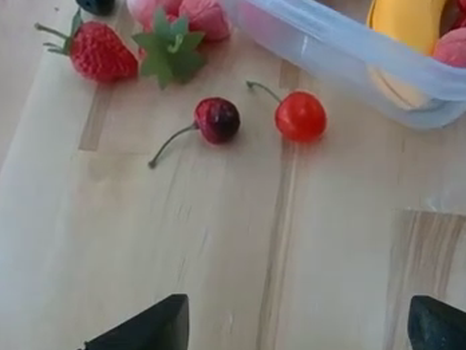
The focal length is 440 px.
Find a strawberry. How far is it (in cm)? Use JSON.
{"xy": [98, 52], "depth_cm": 23.5}
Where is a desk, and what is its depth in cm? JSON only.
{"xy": [232, 329], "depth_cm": 20.3}
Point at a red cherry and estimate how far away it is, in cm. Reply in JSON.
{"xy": [300, 115], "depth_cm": 21.1}
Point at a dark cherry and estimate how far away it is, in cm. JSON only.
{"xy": [218, 120], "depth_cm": 21.8}
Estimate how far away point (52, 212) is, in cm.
23.5
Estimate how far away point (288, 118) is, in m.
0.211
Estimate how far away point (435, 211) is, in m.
0.207
